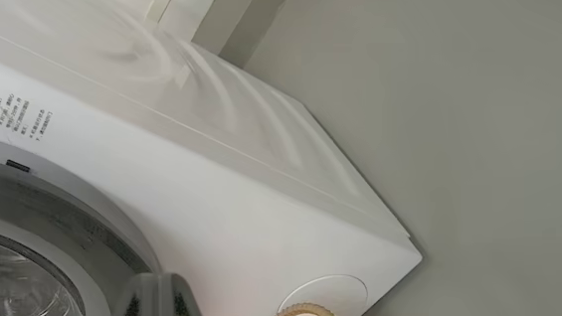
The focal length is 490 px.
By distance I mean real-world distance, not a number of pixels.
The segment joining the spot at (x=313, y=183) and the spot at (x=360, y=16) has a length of 0.424 m.
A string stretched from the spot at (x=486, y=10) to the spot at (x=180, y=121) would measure 0.412 m.
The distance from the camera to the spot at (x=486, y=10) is 0.675 m.
